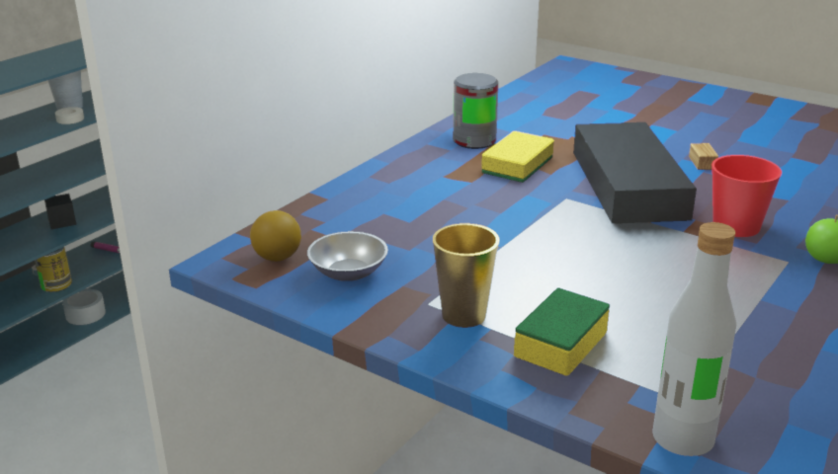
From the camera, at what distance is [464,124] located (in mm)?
1554

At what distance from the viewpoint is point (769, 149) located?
1565 millimetres

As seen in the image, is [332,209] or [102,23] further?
[332,209]

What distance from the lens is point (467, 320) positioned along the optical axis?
110.0cm

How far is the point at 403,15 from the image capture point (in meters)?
1.619

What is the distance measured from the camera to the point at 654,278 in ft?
3.942

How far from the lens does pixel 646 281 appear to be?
119.5cm

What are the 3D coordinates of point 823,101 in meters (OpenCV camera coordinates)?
(1.672, -0.561, 3.902)

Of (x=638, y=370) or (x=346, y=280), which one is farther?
(x=346, y=280)

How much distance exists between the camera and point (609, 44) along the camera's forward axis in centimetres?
449.7

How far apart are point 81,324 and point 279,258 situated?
1430 mm

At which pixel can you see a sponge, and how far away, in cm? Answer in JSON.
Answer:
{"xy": [561, 331], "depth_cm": 102.9}

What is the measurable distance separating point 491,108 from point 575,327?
1.963 ft

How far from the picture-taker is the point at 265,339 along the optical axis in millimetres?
1545

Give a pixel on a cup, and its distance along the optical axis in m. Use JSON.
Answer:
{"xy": [464, 272], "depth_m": 1.060}

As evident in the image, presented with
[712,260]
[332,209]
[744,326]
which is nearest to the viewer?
[712,260]

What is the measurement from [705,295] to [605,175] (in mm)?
535

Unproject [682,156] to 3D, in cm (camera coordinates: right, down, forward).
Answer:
(43.0, -13.2, 154.2)

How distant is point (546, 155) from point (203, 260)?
0.580 metres
